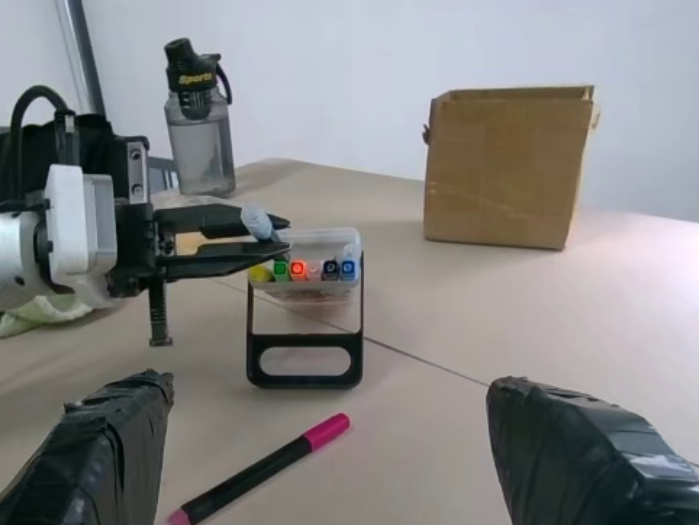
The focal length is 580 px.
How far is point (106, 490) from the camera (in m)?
0.069
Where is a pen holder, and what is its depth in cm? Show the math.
Location: (318, 242)
Opposite edges: (305, 232), (305, 387)
Span in the image = 387 − 232 = 155 px
Actual span ≈ 9.7 cm
Depth = focal length × actual span ÷ span in the image = 580 × 9.7 ÷ 155 = 36.3 cm
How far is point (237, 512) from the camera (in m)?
0.285
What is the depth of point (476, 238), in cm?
54.6
